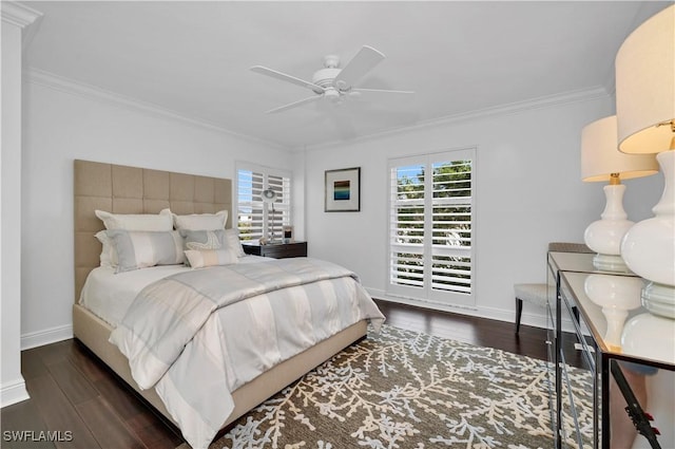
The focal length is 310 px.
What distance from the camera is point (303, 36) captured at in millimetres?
2164

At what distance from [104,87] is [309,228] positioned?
3262 millimetres

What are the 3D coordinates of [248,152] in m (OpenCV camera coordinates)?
(-1.36, -1.09, 4.65)

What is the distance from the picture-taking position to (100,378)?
2.21 metres

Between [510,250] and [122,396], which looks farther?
[510,250]

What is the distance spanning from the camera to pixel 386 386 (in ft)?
7.02

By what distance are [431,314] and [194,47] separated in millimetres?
3637

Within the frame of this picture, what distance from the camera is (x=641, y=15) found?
1909mm

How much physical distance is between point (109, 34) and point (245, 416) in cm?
272

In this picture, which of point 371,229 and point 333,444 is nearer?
point 333,444

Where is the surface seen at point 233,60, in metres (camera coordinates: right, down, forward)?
(-0.85, -1.34, 2.50)

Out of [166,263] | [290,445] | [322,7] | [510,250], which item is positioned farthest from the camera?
[510,250]

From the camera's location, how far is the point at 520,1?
1.84 metres

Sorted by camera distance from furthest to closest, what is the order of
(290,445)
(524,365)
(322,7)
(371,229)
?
1. (371,229)
2. (524,365)
3. (322,7)
4. (290,445)

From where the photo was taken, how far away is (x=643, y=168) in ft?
4.52

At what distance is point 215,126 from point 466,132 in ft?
10.8

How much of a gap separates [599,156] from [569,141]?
2.11 metres

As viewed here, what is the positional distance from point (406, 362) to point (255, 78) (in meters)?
2.81

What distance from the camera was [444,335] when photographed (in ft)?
10.1

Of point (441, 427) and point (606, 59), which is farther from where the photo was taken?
point (606, 59)

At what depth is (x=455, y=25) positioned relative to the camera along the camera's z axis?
6.74 feet

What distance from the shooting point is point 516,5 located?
187 centimetres

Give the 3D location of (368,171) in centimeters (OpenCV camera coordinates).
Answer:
(47, -80, 462)
